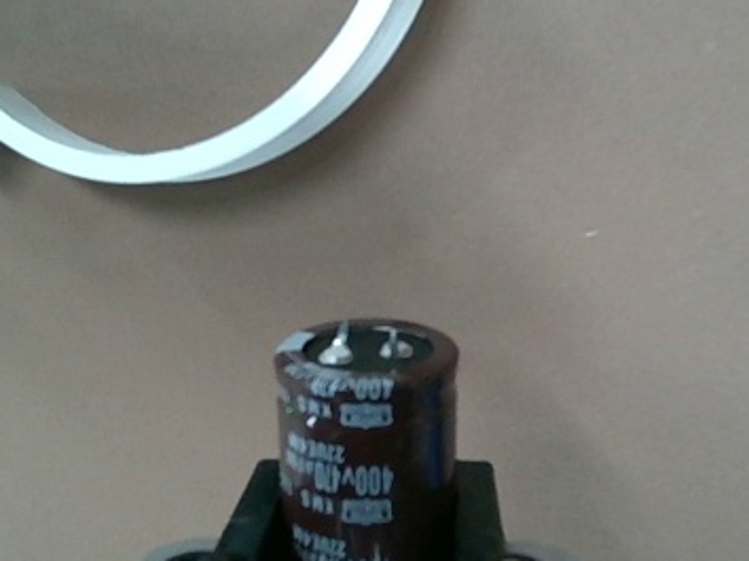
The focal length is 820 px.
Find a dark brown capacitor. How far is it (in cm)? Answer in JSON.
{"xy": [364, 441], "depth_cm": 12.0}
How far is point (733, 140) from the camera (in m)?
0.193
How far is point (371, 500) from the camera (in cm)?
12.2
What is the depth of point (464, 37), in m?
0.207
